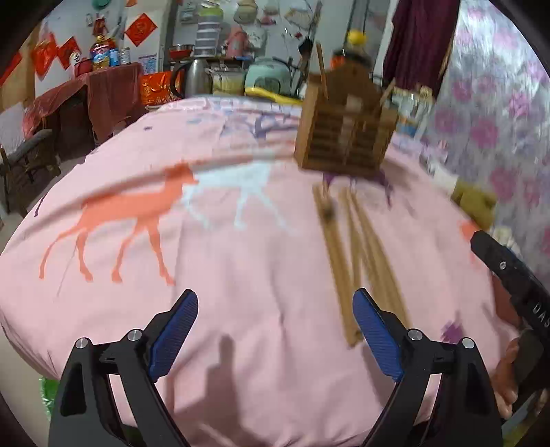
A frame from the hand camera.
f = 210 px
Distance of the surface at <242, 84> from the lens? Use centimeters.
78.8 cm
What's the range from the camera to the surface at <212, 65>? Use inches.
60.4 in
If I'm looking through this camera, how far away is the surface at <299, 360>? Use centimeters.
12.9 cm
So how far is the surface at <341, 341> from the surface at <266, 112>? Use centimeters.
59.4 cm
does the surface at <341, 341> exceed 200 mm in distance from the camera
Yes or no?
no
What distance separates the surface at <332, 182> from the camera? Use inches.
12.1 in
